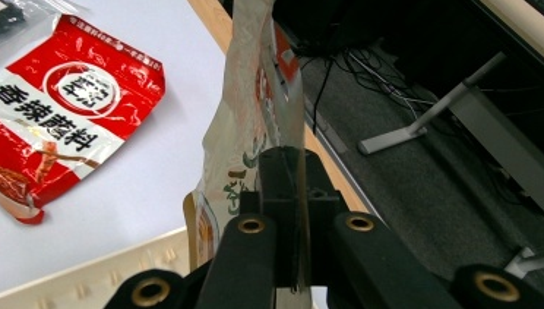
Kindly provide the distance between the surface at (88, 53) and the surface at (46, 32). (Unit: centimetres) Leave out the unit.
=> 6.8
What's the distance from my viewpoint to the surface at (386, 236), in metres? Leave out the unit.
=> 0.067
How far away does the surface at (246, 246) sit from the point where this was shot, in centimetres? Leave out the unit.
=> 6.4
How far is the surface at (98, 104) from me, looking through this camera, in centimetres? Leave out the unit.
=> 34.3
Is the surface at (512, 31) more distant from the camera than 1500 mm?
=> No.
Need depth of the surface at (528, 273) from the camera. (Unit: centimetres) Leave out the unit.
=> 148.7
